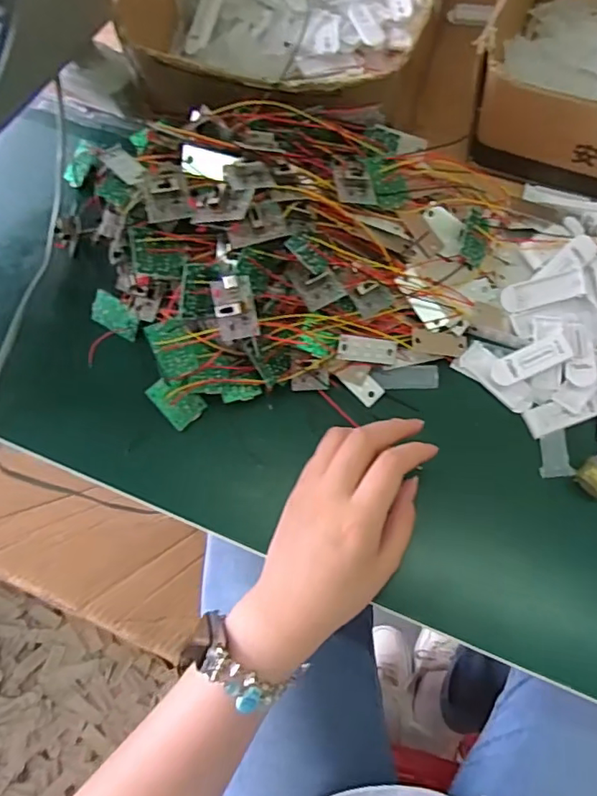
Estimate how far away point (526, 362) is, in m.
0.365
